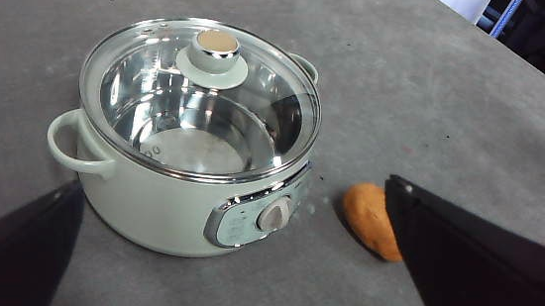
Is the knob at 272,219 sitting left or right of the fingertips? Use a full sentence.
To reach the knob at 272,219, the hand has to go right.
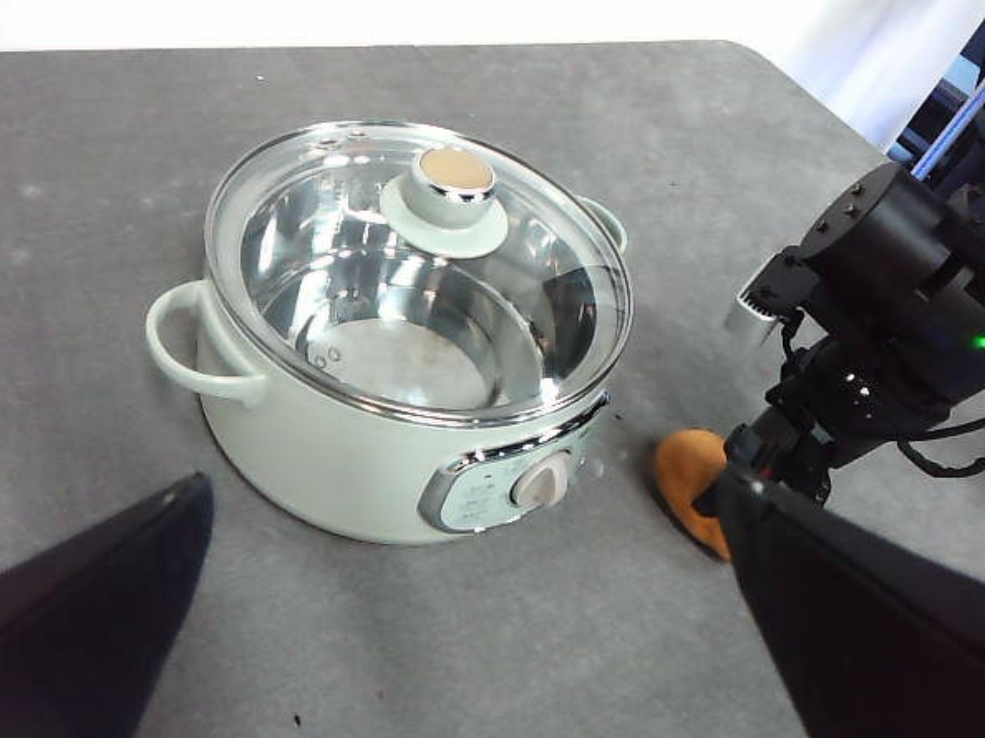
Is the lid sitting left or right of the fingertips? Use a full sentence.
To reach the lid, the hand has to go left.
